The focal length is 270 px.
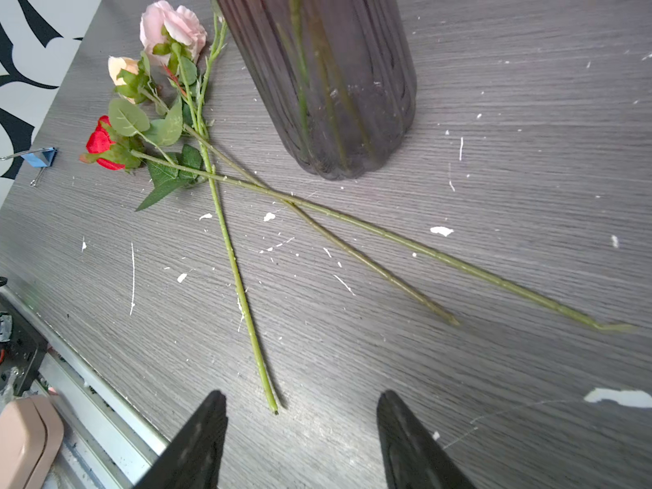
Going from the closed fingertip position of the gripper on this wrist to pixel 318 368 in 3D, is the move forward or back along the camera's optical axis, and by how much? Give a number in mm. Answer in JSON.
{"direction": "forward", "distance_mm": 95}

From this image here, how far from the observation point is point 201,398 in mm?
213

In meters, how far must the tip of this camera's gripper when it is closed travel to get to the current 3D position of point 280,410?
0.115

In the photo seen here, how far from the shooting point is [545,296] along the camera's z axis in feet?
0.519

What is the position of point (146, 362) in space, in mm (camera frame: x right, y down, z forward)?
(-170, 104, 243)

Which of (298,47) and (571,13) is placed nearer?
(298,47)

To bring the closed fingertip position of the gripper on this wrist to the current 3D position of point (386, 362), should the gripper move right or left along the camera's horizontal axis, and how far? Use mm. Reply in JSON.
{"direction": "right", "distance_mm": 46}

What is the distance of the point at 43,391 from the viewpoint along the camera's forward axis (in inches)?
11.14

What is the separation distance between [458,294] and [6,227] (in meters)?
0.694

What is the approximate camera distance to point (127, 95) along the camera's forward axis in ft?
1.087

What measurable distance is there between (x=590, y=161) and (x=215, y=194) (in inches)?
10.85

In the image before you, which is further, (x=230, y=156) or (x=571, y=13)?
(x=230, y=156)

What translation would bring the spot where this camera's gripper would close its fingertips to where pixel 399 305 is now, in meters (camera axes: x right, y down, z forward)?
(0.055, -0.014, 0.088)

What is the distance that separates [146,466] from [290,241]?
0.211m

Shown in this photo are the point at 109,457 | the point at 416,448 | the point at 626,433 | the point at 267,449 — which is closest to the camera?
the point at 416,448

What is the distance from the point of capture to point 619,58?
179mm

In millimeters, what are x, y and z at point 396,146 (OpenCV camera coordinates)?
(52, -69, 209)

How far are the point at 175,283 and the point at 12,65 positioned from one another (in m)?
0.629

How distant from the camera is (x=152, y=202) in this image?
0.251 metres

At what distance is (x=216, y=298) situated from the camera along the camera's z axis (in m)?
0.235

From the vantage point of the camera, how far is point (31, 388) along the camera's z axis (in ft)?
0.952

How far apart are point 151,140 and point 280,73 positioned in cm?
21.1

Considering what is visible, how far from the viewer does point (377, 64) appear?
156 millimetres

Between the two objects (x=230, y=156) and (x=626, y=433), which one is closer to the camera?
(x=626, y=433)

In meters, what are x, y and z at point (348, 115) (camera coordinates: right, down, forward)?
(0.013, -0.074, 0.170)

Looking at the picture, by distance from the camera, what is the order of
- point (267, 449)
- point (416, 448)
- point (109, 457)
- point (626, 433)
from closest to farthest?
1. point (416, 448)
2. point (626, 433)
3. point (267, 449)
4. point (109, 457)

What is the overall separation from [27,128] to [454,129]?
78.8 centimetres
